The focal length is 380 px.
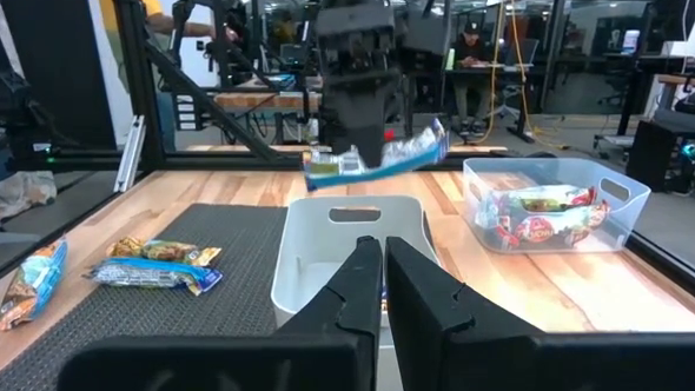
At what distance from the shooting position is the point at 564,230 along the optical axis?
1.488 ft

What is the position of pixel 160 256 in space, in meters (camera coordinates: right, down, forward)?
(-0.203, 0.066, 0.421)

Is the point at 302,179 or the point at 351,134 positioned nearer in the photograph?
the point at 351,134

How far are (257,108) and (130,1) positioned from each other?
4.057 feet

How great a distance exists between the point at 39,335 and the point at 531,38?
4105 mm

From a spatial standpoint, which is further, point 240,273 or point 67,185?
point 67,185

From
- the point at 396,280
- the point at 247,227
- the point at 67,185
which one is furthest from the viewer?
the point at 67,185

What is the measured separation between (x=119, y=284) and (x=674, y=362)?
17.61 inches

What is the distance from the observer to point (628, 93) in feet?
11.757

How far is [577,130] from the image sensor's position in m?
3.944

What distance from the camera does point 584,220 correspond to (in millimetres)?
451

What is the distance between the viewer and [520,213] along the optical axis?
442 mm

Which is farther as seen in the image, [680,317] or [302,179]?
[302,179]

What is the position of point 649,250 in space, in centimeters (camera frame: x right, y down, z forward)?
(35.9, 6.5, 44.6)

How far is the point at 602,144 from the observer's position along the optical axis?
3.566 meters

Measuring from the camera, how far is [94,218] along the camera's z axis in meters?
0.553

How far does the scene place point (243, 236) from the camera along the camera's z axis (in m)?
0.505

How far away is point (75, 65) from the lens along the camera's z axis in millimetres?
2574

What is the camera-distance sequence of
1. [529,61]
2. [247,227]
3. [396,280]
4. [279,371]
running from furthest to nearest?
1. [529,61]
2. [247,227]
3. [396,280]
4. [279,371]

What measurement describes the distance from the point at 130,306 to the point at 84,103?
2.912 metres

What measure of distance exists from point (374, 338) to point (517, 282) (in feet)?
1.316

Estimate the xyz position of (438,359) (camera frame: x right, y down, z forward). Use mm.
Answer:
(15, 28, 64)
